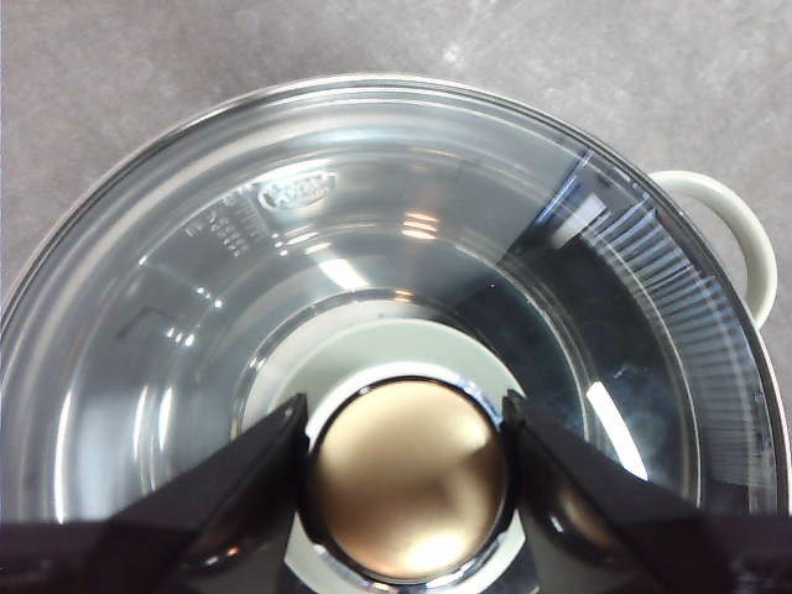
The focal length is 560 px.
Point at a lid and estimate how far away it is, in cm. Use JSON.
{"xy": [328, 232], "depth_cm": 19.6}
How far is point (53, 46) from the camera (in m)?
0.331
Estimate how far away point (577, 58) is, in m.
0.353
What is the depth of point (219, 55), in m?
0.336
